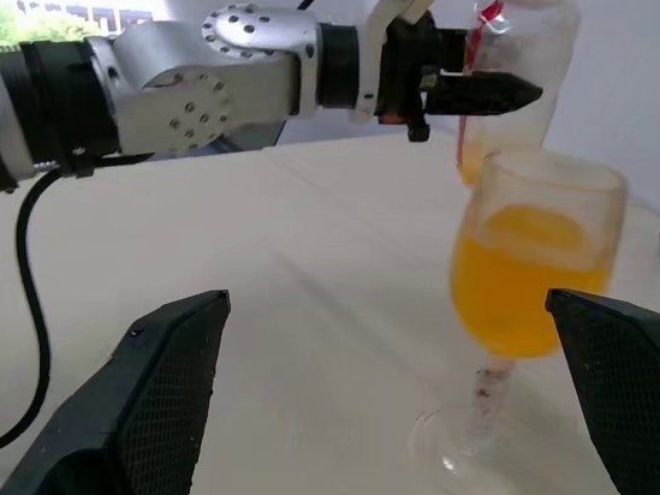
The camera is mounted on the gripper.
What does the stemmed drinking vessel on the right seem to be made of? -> It seems to be made of clear glass or clear plastic.
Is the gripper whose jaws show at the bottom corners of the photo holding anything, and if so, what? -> Nothing clearly held; its jaws are open
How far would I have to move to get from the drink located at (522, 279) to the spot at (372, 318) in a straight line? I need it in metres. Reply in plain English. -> Roughly 0.199 metres in a straight line.
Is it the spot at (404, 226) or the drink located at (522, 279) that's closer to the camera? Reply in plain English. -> The drink located at (522, 279) is closest.
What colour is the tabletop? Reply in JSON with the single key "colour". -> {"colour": "white"}
